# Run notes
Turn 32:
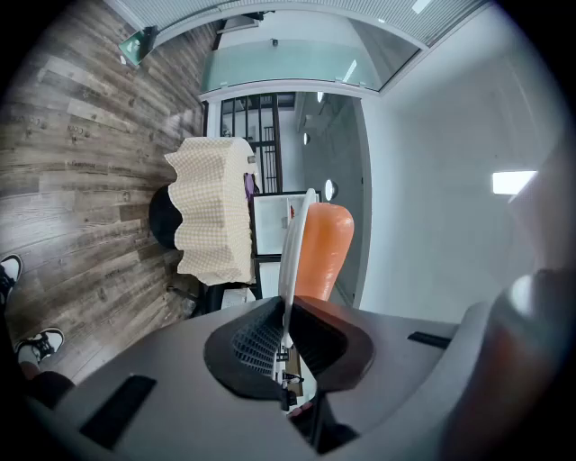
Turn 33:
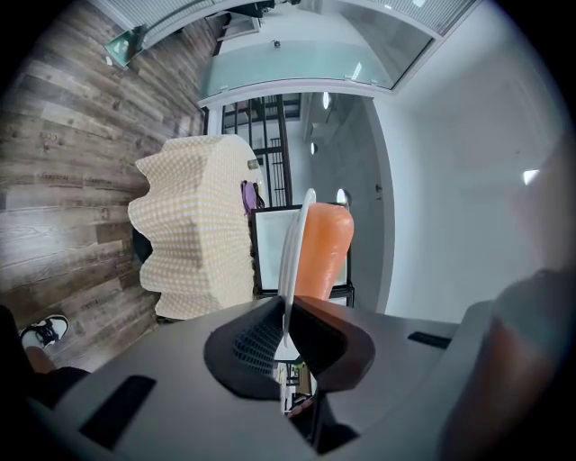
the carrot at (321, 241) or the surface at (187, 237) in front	the carrot at (321, 241)
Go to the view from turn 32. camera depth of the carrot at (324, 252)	0.102 metres
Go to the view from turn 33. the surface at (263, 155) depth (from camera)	1.362 metres
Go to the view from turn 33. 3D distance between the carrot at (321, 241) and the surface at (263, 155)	1.532 metres
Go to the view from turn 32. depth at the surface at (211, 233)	0.469 metres
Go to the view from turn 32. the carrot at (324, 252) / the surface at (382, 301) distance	2.529 metres
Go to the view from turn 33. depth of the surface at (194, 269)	0.271 metres
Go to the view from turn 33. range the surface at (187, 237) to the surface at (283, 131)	1.479 metres
